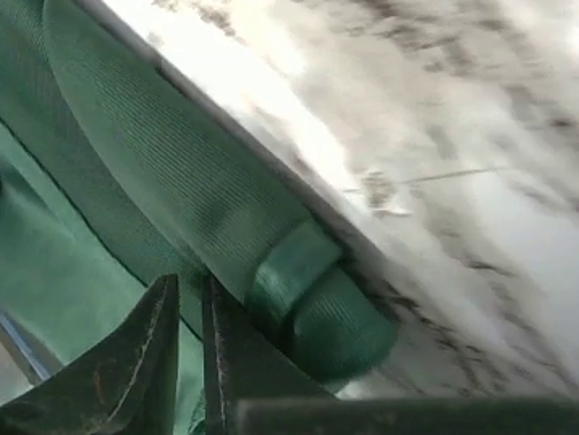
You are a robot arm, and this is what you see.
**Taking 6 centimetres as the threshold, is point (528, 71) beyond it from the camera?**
yes

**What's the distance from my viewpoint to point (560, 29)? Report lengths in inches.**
2.7 inches

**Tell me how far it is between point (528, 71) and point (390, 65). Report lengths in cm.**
1.9 centimetres

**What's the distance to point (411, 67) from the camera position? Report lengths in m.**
0.085 metres

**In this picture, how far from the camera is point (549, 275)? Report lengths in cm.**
8.8 centimetres

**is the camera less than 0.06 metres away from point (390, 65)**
no

